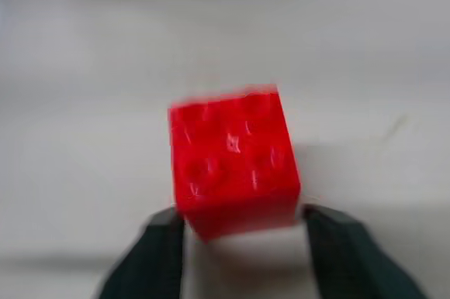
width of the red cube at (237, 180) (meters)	0.033
